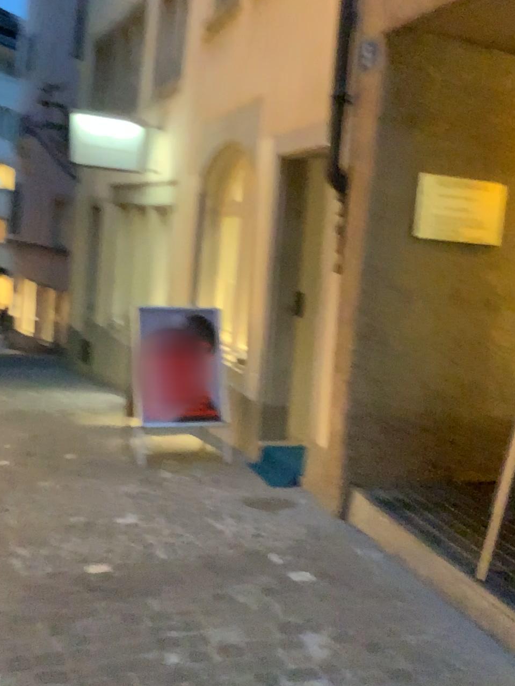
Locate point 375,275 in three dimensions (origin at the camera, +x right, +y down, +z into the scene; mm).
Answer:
(609, -349, 4425)

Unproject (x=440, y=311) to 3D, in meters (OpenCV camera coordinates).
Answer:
(0.98, -0.17, 4.63)

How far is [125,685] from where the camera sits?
2.71 metres

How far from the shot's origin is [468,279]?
184 inches

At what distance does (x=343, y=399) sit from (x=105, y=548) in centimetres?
140

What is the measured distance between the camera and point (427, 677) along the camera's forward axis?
2.84m

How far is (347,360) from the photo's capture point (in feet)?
14.5

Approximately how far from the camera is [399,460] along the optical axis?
15.3 ft

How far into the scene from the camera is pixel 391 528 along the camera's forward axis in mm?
4261

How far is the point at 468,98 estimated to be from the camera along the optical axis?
4.49 meters

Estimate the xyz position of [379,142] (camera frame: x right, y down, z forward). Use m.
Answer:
(0.62, -1.02, 4.36)

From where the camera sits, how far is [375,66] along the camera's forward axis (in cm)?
434

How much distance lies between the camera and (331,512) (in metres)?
4.65

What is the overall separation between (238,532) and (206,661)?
4.54ft
